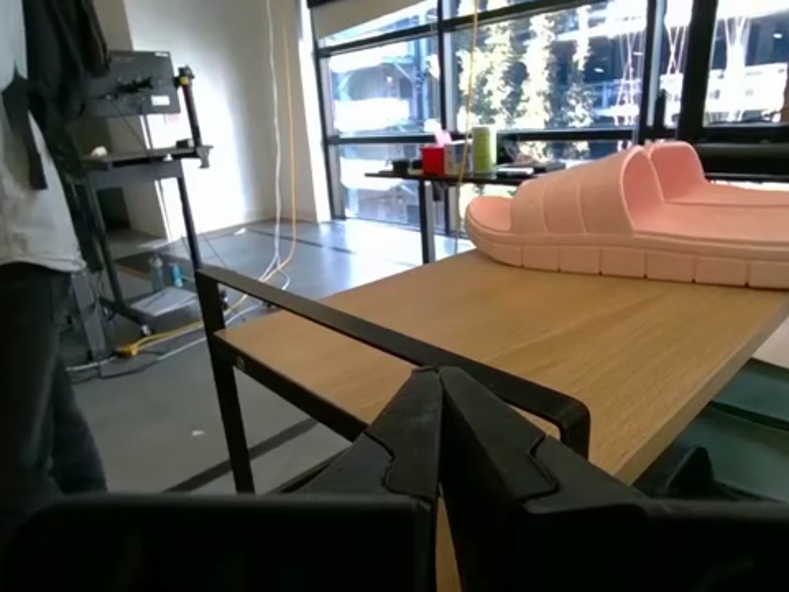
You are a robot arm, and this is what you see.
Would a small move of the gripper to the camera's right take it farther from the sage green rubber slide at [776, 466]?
no
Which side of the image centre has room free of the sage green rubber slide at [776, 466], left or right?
left
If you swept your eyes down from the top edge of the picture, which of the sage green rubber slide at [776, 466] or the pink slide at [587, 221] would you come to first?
the pink slide
